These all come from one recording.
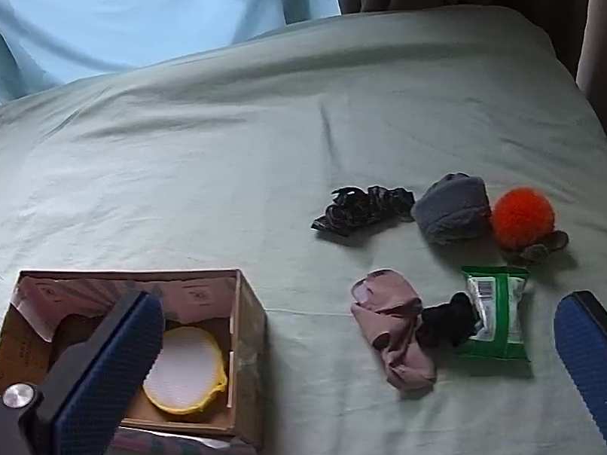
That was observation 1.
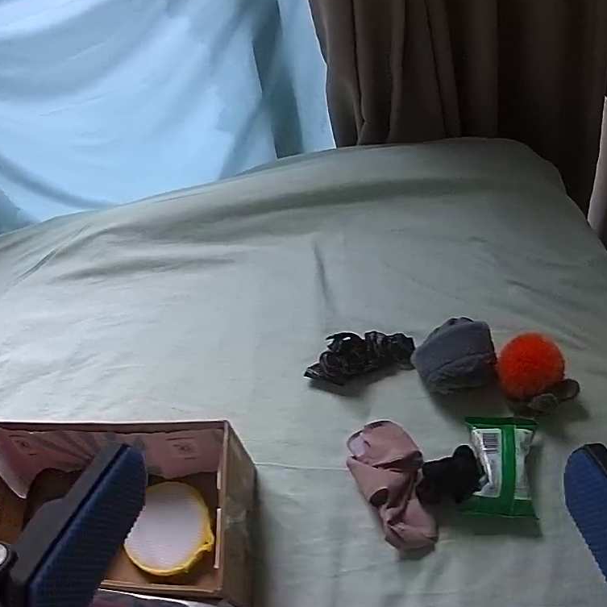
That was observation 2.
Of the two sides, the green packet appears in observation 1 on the right.
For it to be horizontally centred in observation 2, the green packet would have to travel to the left.
